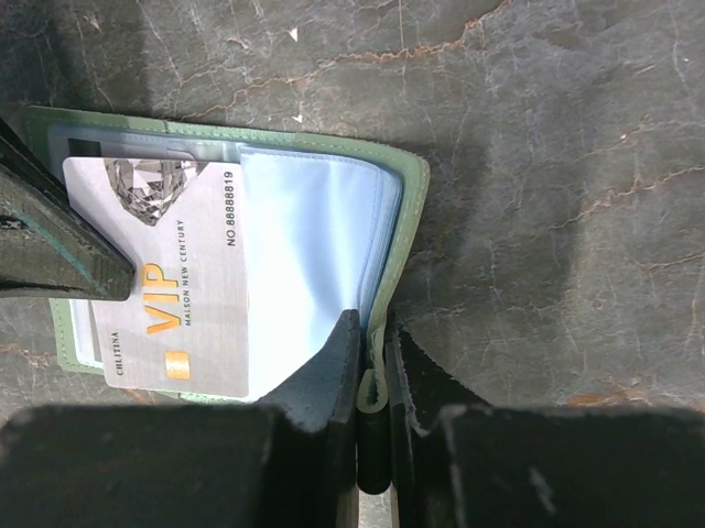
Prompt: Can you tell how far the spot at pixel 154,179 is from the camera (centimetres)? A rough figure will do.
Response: 16 centimetres

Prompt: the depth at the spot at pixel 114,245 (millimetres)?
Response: 167 millimetres

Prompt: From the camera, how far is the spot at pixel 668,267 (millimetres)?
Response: 124 millimetres

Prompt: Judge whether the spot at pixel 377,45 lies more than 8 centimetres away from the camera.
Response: yep

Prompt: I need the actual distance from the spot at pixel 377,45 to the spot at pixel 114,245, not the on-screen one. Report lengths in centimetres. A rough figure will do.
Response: 11 centimetres

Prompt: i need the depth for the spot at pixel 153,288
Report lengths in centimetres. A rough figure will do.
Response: 17 centimetres

